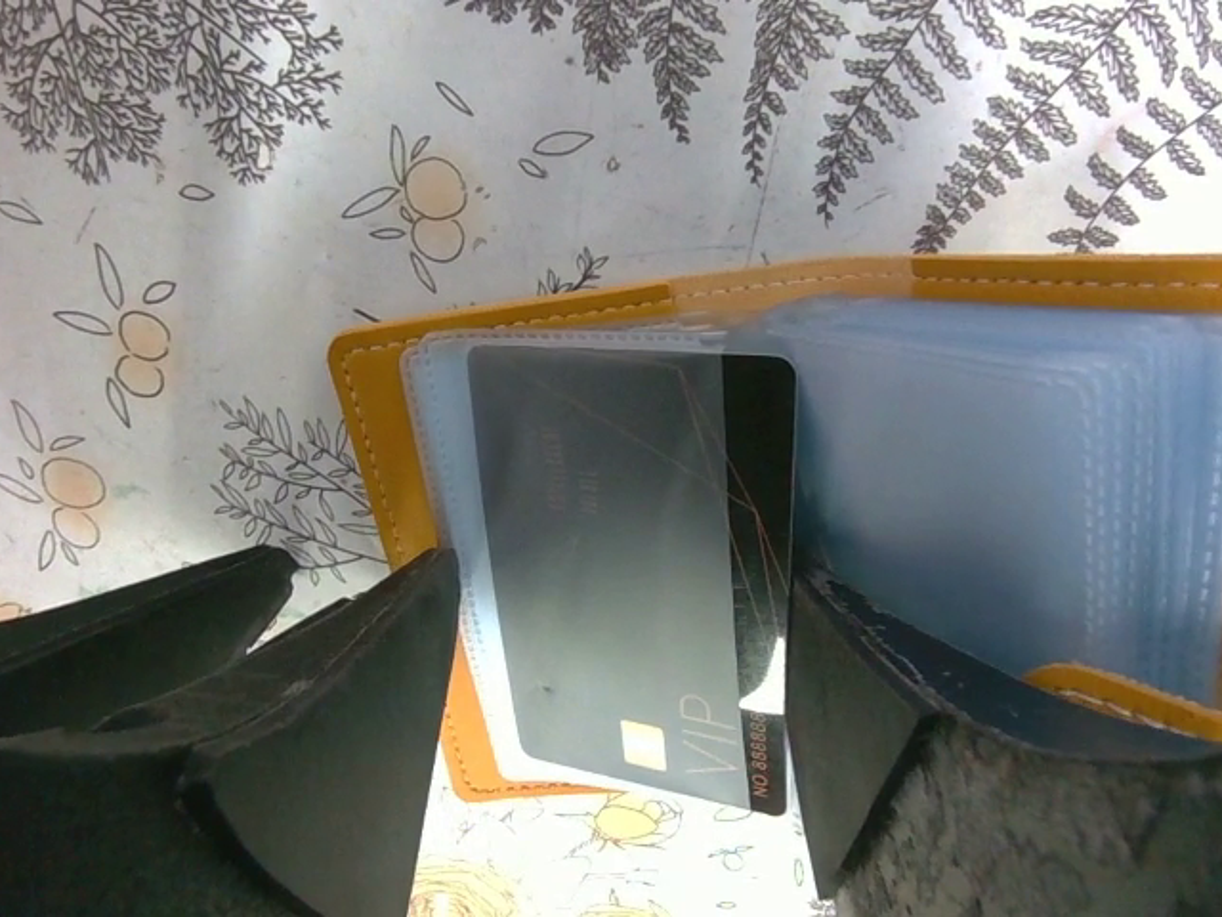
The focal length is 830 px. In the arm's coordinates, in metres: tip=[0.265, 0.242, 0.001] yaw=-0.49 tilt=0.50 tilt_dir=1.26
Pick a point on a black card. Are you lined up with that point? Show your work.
Black card: pixel (634, 440)
Going straight down, the gripper lands at: (612, 569)
Offset right in the image ≈ 0.005 m
Offset up in the image ≈ 0.027 m
Image right, in the arm's axes = (cos(yaw), sin(yaw)) = (cos(-0.49), sin(-0.49)) = (0.882, -0.471)
Image up, in the arm's axes = (-sin(yaw), cos(yaw)) = (0.471, 0.882)
Move = offset right × image right + offset up × image up = 0.005 × (0.882, -0.471) + 0.027 × (0.471, 0.882) = (0.017, 0.021) m
Target = tip + move = (0.265, 0.242) + (0.017, 0.021) = (0.282, 0.263) m
Length of the move = √(0.017² + 0.021²) = 0.027 m
Lined up (within 0.02 m)? 0.027 ≥ 0.02, so no
